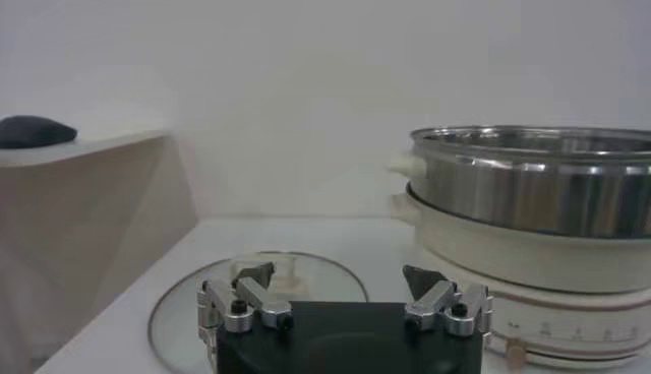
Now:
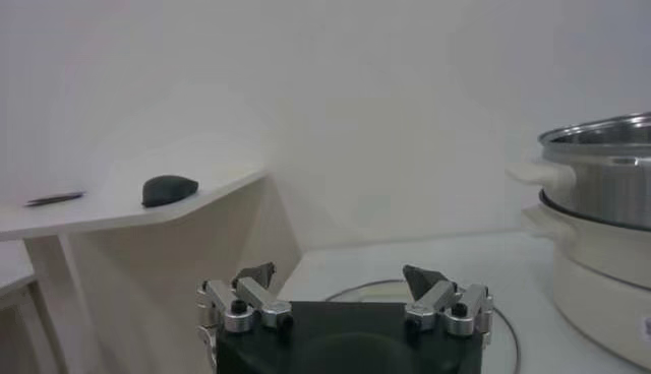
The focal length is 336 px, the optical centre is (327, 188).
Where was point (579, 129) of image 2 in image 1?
[446, 131]
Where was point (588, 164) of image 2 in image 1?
[438, 159]
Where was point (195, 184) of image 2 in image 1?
[73, 131]
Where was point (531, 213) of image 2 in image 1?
[397, 200]
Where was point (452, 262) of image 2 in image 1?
[336, 240]
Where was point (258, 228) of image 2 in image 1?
[153, 189]
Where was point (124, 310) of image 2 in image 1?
out of view
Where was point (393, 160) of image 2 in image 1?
[297, 137]
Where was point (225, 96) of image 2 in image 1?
[125, 40]
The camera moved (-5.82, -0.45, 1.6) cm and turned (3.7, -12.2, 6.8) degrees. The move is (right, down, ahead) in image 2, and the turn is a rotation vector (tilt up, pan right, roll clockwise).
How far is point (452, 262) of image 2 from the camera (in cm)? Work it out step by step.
Match in image 1: (336, 240)
Lens distortion: small
Without the rotation = (336, 240) rotated by (-3.7, 12.2, -6.8) degrees = (417, 259)
Disparity in x = 417 - 452 = -35 px
Pixels from centre = 417 - 327 = 90 px
Depth = (focal length * move right - pixels from centre * move ahead) / disparity = (336 * (-5.82) - 90 * 1.6) / (-35) = (-1955.52 - 144) / (-35) = -2099.52 / (-35) = 60.0 cm
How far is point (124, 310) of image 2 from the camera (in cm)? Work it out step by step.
Match in image 1: out of view, so can't triangulate
Depth ≈ 100.7 cm
